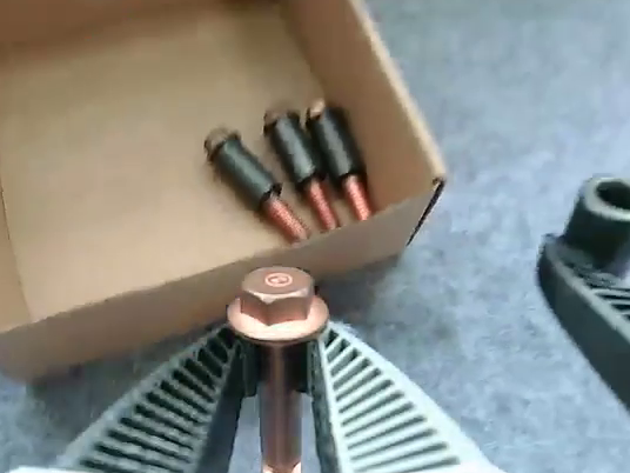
| distance from camera to the cardboard box located at <380, 78> | 22.9cm |
| distance from camera to the point at <612, 187> | 13.2cm |
| distance from camera to the copper bolt located at <281, 418> | 12.7cm |
| distance from camera to the point at <266, 241> | 25.9cm |
| distance from camera to the point at <578, 142> | 29.9cm |
